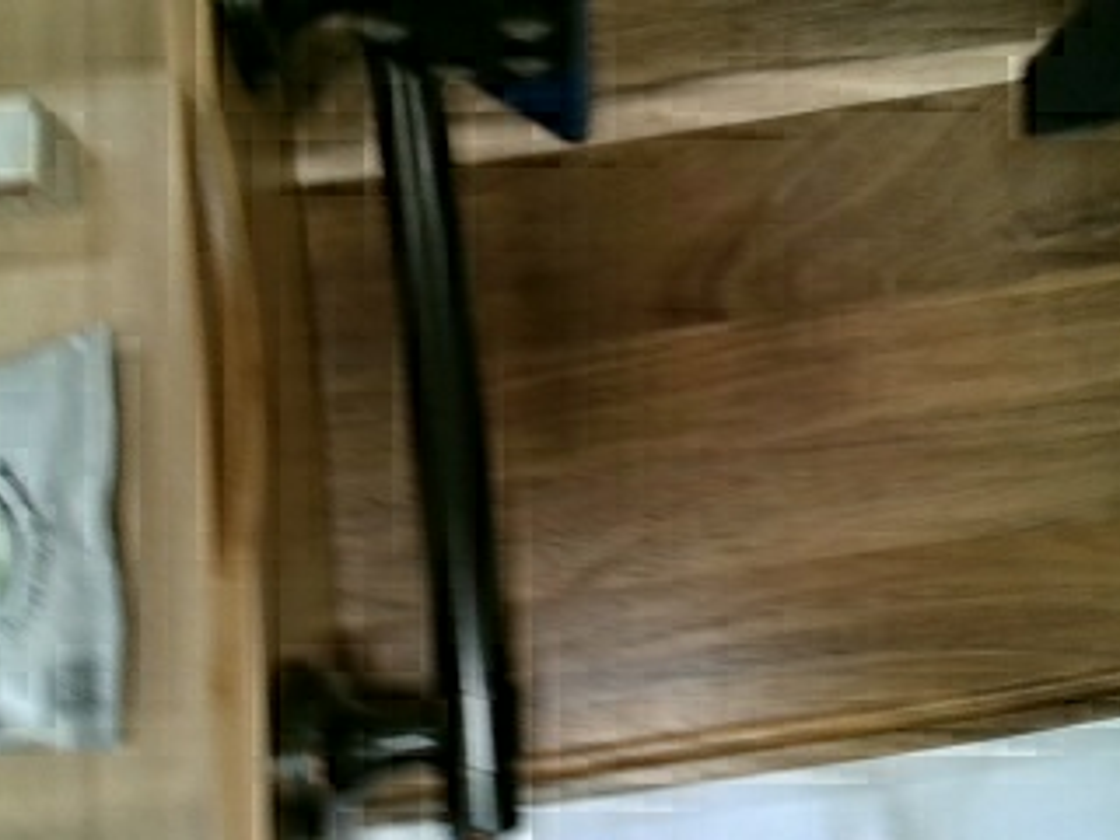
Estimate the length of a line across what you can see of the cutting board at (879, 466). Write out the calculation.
Physical size ≈ 22.2 cm
Opposite edges: (825, 112), (923, 745)
Size in the image = √((923 - 825)² + (745 - 112)²) = 641 px
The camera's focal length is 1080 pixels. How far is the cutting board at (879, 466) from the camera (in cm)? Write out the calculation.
Distance = focal length × physical size / size in the image = 1080 × 22.2 / 641 = 37.4 cm
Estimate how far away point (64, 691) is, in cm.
31.5
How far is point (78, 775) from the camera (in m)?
0.33
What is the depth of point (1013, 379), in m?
0.37
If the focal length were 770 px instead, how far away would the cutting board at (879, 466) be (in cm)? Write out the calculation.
Distance = focal length × physical size / size in the image = 770 × 22.2 / 641 = 26.7 cm
